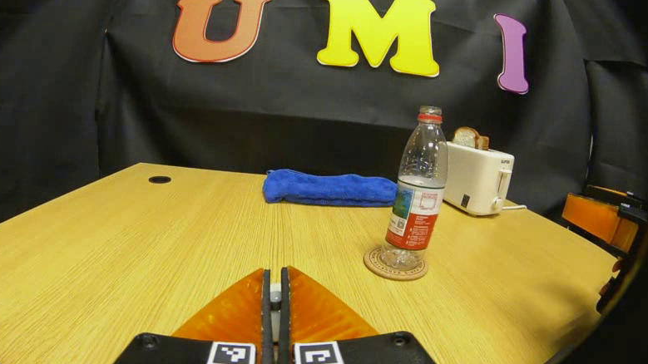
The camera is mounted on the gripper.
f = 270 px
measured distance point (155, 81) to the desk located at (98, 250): 646 mm
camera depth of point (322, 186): 557 mm
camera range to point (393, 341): 74 mm
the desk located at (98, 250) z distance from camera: 228 mm
